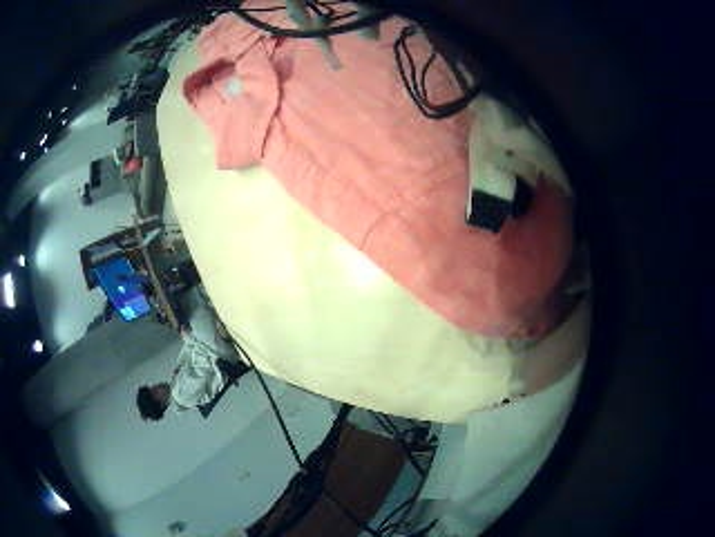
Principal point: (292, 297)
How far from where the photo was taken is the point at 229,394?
175.7 centimetres

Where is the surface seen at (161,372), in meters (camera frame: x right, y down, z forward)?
(-1.570, 0.902, 1.584)

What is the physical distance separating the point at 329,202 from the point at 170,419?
2.336 metres

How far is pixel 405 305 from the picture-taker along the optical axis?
0.304 feet

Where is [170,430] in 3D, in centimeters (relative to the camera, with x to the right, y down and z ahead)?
(-129.7, 142.3, 120.9)

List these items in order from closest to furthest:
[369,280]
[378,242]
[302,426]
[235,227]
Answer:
[378,242] < [369,280] < [235,227] < [302,426]

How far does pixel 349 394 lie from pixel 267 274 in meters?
0.162

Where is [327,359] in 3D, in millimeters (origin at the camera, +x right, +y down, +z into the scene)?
(36, 64, 165)

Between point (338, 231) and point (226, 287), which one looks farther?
point (226, 287)

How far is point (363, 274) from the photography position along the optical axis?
0.340ft

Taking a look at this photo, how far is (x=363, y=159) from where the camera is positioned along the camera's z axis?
0.067m

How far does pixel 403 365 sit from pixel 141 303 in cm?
211.9

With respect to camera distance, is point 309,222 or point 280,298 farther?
point 280,298

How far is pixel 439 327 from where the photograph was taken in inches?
3.24

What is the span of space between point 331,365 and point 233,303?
174 millimetres

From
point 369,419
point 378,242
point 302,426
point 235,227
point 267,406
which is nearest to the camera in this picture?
point 378,242

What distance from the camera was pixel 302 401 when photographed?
1627 mm

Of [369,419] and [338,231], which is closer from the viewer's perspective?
[338,231]

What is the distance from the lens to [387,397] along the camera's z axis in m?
0.132

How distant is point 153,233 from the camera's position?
71.5 cm

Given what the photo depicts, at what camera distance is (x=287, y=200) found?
0.375 ft

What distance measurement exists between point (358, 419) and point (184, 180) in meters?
0.777

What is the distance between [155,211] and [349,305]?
14.233 ft
